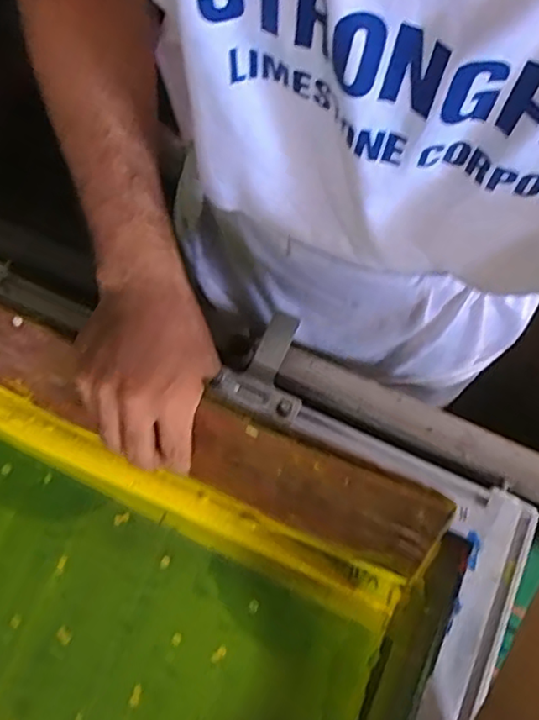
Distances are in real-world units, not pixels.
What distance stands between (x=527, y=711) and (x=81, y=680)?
0.317 metres

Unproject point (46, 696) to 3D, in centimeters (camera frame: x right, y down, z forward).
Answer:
(-16.4, 24.5, 47.8)

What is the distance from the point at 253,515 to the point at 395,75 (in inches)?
14.39

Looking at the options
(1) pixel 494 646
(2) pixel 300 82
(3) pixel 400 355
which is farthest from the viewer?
(3) pixel 400 355

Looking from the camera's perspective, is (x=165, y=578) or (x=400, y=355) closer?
(x=165, y=578)

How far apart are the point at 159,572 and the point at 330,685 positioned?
153 mm

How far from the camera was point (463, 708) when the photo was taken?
0.446m

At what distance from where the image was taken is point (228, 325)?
63.4cm

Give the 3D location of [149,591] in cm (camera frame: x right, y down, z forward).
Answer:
(-9.3, 17.9, 49.8)

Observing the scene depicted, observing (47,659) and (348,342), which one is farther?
(348,342)

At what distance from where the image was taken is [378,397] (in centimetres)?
55.0

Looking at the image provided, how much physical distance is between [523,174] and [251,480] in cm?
29.1

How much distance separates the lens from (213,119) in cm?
31.4

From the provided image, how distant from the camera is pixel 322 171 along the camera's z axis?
0.329m

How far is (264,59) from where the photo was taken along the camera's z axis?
0.274m

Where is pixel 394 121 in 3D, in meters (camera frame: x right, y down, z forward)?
(0.055, -0.106, 0.259)

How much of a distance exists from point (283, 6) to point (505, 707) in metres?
0.370

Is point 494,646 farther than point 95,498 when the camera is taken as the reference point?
No

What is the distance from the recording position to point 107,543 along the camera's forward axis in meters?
0.509

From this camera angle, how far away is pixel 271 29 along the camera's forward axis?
0.831 feet

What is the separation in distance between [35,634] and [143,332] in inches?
10.00

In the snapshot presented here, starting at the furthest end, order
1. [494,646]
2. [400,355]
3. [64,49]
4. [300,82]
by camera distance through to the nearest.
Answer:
[400,355] → [494,646] → [64,49] → [300,82]

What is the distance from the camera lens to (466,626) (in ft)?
1.510
